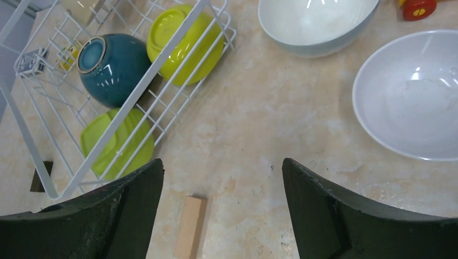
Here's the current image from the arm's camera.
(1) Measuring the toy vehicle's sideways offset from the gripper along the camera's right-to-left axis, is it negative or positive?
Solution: negative
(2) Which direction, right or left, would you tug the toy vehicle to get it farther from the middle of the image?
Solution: right
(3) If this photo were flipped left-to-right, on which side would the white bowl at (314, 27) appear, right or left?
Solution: left
